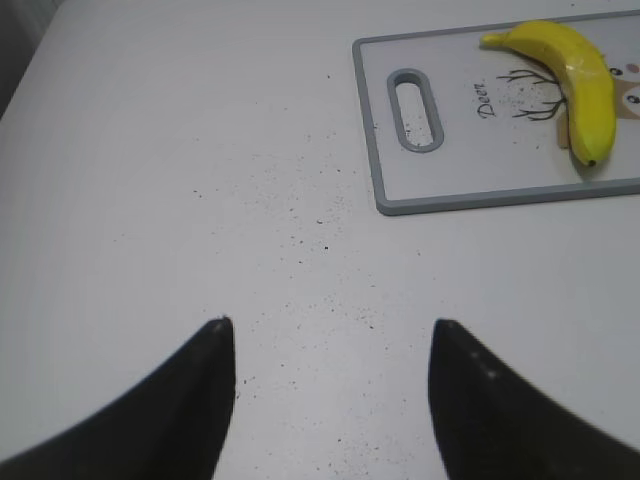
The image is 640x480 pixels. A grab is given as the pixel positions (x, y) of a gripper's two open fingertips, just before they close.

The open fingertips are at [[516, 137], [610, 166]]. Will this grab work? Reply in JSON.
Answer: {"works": false, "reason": "off_balance"}

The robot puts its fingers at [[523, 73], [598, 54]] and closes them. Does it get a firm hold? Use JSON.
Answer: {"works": true}

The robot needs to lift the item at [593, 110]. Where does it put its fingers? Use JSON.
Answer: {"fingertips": [[540, 88], [627, 111]]}

